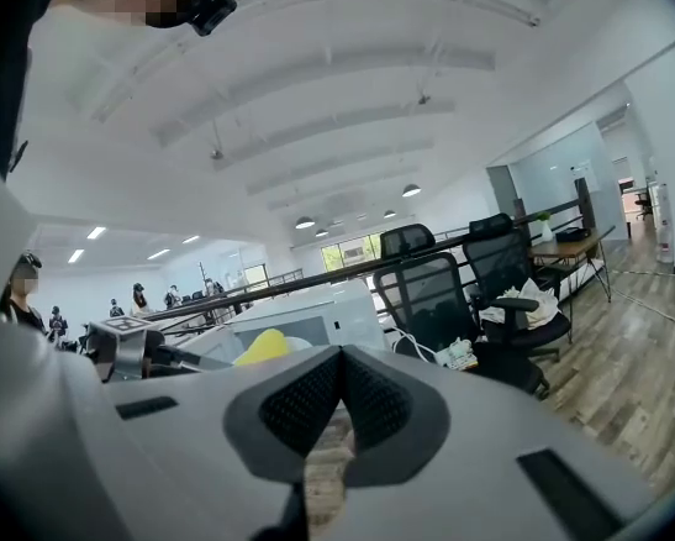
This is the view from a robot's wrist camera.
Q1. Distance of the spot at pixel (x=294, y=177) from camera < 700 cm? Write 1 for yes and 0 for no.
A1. 1

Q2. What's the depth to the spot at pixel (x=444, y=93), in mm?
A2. 2314 mm.

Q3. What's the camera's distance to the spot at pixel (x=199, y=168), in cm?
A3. 295.4 cm.

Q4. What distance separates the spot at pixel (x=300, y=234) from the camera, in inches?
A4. 218.0 in.

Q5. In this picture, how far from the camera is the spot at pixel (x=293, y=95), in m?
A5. 2.170 m.

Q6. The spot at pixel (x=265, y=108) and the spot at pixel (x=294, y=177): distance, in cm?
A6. 217.9 cm.

